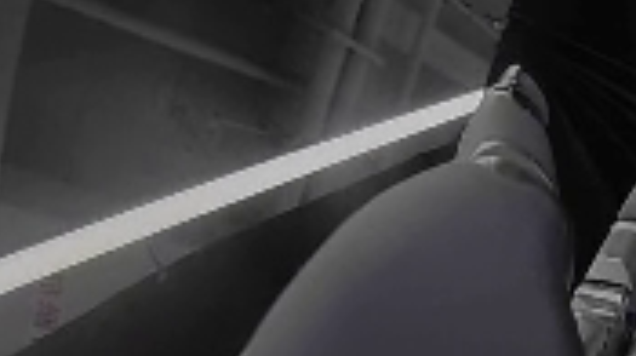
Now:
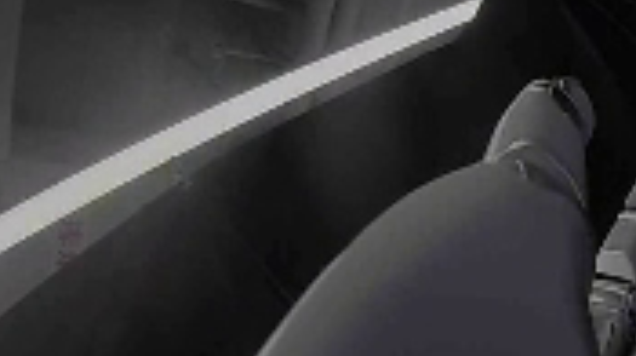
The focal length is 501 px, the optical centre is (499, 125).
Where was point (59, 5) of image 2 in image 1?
[60, 55]
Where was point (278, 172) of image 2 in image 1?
[257, 274]
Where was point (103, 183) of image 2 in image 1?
[85, 249]
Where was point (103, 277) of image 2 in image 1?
out of view
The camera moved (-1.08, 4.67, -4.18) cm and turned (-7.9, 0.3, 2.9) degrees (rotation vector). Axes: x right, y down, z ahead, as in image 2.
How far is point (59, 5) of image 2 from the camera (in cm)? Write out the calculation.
Match in image 1: (60, 55)
Lens distortion: too large to triangulate
Estimated depth ≈ 152.0 cm
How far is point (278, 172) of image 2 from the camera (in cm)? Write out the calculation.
Match in image 1: (257, 274)
Lens distortion: too large to triangulate
Estimated depth ≈ 82.2 cm
